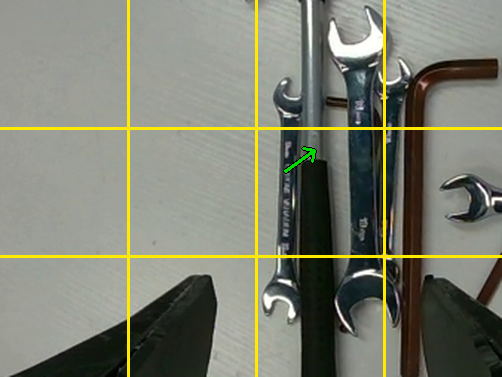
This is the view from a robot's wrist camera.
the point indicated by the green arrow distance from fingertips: 17.2 centimeters
